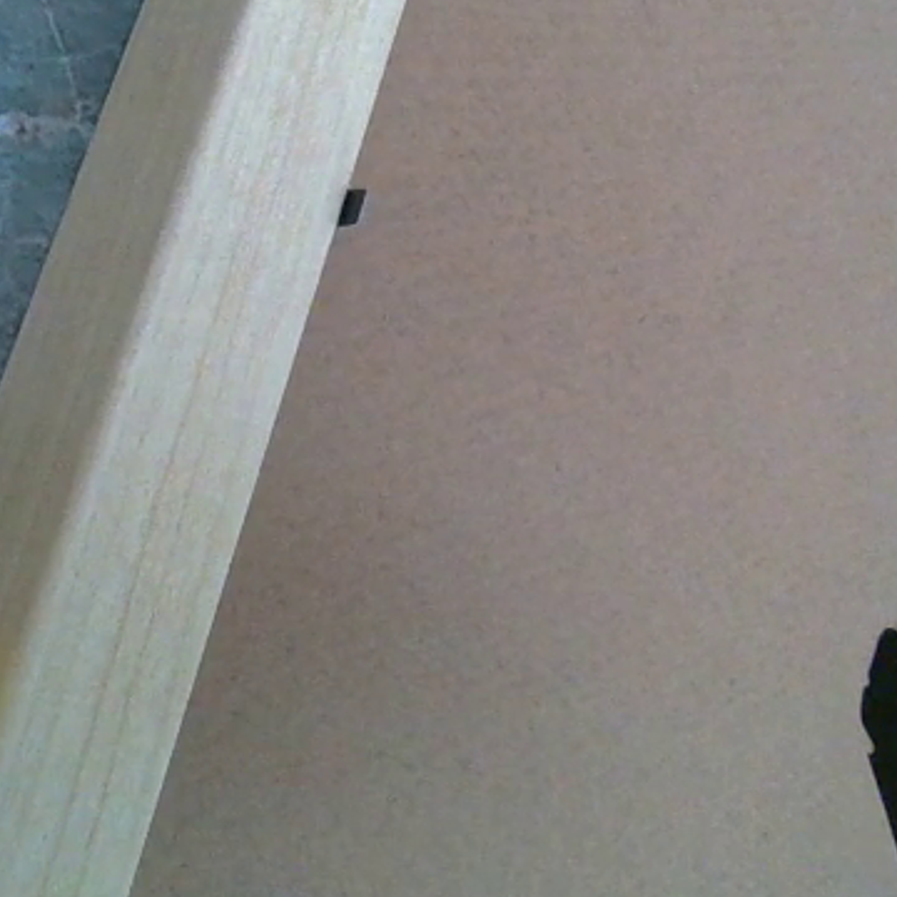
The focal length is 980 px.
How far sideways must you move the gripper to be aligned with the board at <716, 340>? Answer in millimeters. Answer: 65 mm to the right
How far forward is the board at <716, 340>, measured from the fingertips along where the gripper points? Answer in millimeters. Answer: about 104 mm
